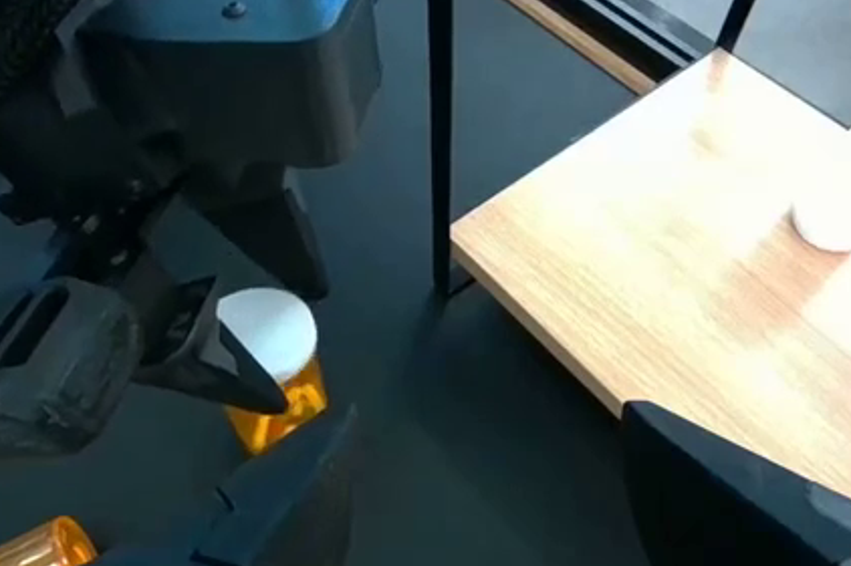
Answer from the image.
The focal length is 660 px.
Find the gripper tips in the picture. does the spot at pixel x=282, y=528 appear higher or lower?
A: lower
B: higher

A

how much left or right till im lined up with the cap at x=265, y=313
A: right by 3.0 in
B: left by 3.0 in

B

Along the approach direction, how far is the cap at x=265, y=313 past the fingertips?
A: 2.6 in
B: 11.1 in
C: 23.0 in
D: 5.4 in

D

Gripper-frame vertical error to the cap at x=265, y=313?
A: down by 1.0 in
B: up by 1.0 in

A

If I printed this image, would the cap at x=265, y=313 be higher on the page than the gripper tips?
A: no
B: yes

B

